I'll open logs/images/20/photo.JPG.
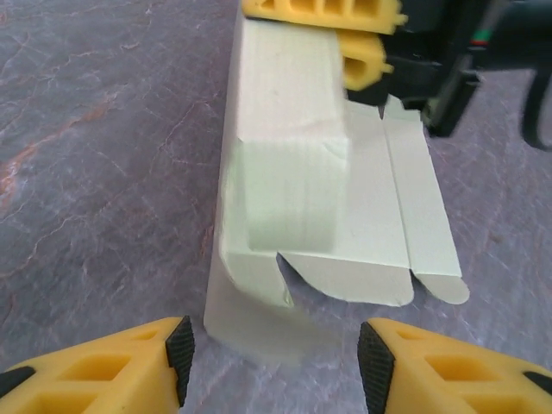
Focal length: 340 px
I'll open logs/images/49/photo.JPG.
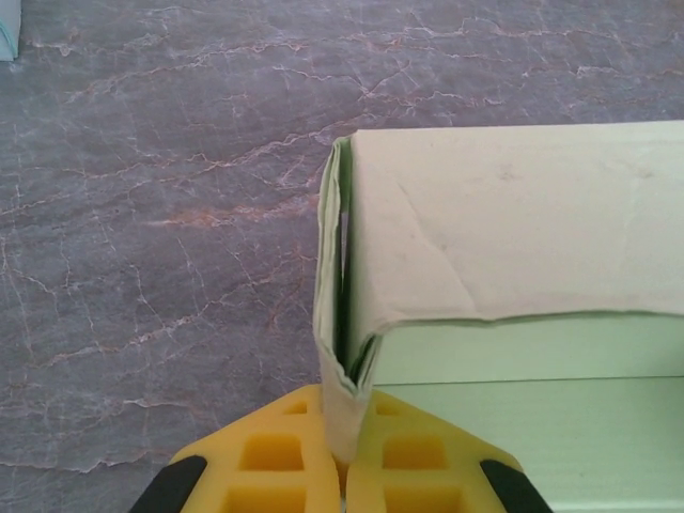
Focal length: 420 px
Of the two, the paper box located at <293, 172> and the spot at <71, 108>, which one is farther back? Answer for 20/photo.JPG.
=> The spot at <71, 108>.
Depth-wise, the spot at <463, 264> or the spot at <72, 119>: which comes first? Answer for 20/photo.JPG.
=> The spot at <72, 119>.
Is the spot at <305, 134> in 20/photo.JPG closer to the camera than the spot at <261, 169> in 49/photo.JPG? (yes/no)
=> Yes.
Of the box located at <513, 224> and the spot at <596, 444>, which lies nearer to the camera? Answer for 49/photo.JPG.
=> The box located at <513, 224>.
